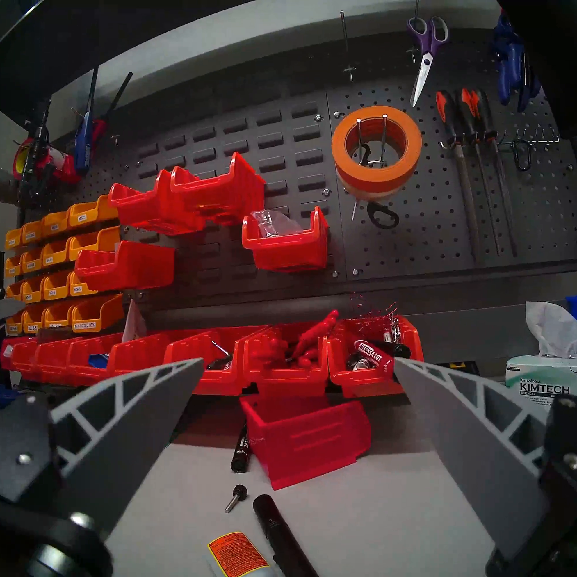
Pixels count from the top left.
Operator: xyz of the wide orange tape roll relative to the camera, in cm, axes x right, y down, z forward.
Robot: (8.9, -13.4, 36.1)
